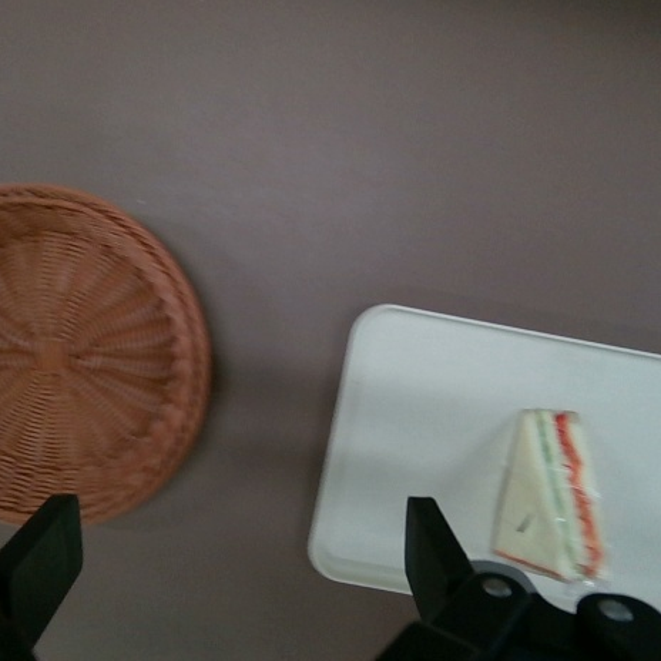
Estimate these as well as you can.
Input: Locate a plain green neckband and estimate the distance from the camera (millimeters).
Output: This image doesn't seem to have a plain green neckband in it.
